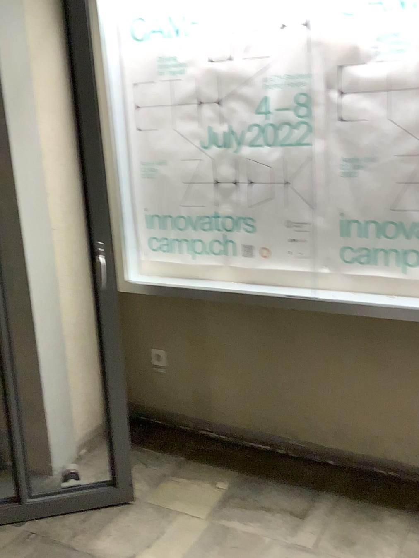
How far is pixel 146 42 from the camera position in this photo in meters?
2.81

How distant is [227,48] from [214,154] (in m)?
0.44

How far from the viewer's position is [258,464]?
9.69 feet

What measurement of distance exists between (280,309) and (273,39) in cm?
111

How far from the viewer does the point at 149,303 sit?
321cm

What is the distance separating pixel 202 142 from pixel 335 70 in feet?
2.13

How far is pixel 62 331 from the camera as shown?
289 cm

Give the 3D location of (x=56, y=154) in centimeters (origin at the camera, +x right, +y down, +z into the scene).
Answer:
(-57, -46, 244)

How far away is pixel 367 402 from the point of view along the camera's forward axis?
2.79 meters

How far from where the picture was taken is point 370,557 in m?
2.34

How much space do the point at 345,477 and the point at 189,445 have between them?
74cm

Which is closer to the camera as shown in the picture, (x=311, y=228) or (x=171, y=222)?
(x=311, y=228)

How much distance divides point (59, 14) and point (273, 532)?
2023mm

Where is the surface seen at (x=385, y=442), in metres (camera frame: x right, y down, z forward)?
(0.73, 0.68, 2.80)

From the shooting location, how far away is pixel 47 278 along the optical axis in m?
2.81

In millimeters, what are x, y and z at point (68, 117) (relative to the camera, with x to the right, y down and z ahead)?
(-504, -581, 2338)

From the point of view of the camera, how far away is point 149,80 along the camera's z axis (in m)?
2.85

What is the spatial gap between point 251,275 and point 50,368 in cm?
96

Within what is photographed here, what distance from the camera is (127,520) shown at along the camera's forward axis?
260 centimetres

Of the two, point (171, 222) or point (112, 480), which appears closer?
point (112, 480)
